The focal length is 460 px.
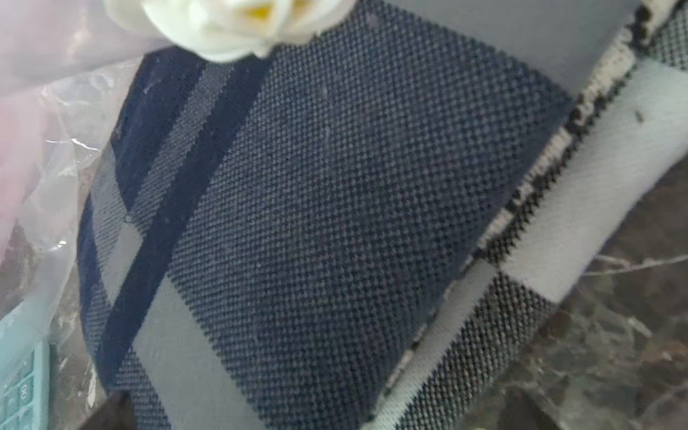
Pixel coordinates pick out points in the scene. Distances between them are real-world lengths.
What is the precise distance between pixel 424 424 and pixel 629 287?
7.9 cm

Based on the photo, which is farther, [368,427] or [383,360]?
[368,427]

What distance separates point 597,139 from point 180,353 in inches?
5.91

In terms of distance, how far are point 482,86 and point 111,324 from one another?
0.169m

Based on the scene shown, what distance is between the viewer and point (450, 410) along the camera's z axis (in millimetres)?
166

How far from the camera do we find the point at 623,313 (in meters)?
0.156

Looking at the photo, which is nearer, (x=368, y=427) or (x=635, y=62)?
(x=635, y=62)

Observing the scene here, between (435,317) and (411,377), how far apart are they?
0.021 meters

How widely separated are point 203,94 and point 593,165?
0.144 meters

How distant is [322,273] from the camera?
13.5cm

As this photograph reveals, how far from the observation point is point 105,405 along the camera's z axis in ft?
0.290

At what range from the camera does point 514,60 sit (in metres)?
0.118

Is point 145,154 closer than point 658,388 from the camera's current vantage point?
No

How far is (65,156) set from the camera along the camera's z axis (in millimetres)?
456

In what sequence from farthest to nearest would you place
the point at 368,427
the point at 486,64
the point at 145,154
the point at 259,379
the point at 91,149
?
the point at 91,149
the point at 145,154
the point at 368,427
the point at 259,379
the point at 486,64

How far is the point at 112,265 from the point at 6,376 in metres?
0.278

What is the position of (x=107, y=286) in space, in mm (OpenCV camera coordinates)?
(-105, 29, 200)

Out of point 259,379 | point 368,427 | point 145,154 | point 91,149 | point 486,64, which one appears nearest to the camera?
point 486,64

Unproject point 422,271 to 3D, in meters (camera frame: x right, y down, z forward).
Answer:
(0.021, 0.014, 0.130)

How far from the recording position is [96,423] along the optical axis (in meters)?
0.084

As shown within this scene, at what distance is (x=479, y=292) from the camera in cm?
15.8

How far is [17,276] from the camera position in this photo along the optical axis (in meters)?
0.467

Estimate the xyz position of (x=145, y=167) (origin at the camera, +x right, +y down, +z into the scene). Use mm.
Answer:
(-89, -20, 198)
